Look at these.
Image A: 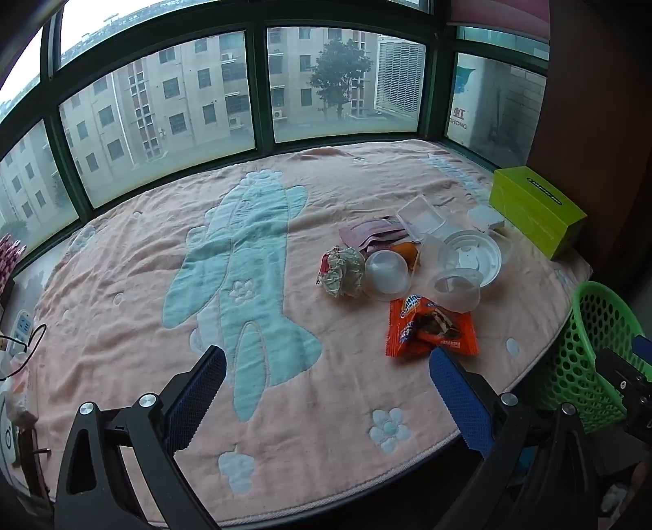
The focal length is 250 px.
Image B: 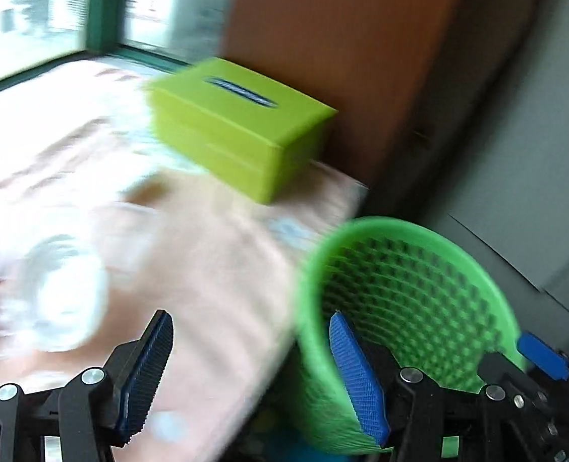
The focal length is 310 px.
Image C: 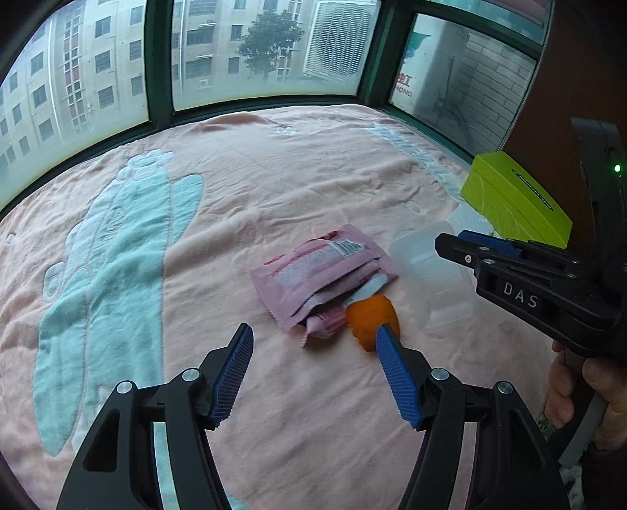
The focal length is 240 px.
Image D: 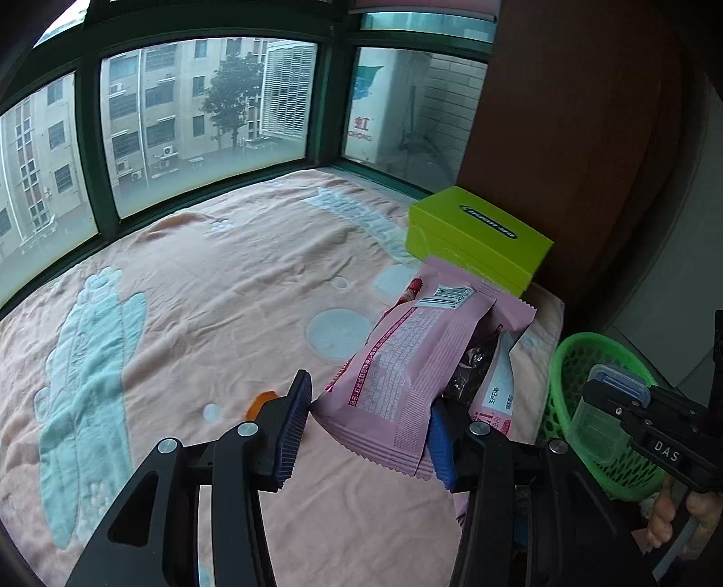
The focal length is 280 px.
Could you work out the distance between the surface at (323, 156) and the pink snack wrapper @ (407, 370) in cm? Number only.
79.7
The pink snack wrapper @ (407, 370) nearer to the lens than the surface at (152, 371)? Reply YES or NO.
YES
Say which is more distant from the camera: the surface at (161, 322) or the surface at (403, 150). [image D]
surface at (403, 150)
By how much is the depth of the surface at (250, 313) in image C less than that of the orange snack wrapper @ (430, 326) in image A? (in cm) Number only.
5.8
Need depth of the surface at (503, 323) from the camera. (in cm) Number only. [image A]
26.2
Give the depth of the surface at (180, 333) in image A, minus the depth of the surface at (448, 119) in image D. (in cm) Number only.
-67.7
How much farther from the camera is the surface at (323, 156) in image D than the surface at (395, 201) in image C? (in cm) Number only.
43.5
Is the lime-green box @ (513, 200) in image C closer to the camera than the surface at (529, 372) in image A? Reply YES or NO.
NO
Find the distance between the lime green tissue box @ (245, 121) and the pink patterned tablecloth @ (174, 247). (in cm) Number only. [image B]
15.1
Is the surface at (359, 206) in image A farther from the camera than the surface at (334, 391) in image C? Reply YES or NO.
YES
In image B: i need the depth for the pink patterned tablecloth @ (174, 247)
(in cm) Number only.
28.4
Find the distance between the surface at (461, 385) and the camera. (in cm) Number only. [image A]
7.9
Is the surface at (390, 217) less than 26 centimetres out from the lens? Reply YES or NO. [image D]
NO
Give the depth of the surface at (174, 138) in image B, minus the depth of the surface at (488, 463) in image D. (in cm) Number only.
31.7
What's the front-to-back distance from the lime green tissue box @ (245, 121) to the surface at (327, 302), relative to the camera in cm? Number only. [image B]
7.6
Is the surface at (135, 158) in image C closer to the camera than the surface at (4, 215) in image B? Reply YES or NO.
NO
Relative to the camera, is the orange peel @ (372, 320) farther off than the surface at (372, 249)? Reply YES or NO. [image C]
NO
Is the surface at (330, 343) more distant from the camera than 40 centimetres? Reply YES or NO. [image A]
NO
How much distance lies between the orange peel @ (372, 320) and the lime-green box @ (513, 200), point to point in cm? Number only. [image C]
31.7
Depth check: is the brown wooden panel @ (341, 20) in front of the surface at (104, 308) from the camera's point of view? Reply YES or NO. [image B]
NO
